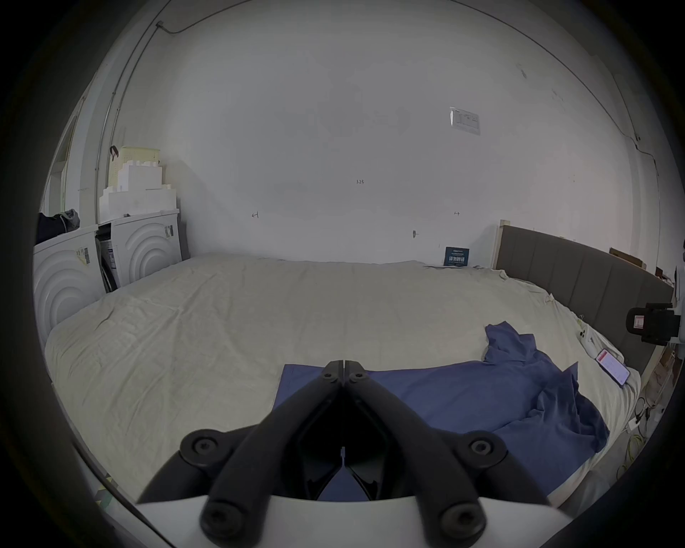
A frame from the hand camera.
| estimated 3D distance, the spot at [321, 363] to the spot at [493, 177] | 1445 millimetres |
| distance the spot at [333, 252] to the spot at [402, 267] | 419 millimetres |
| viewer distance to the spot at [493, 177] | 988 millimetres |
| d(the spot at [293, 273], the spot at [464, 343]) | 722 millimetres |
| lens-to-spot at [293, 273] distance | 891 millimetres |
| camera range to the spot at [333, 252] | 1206 millimetres |
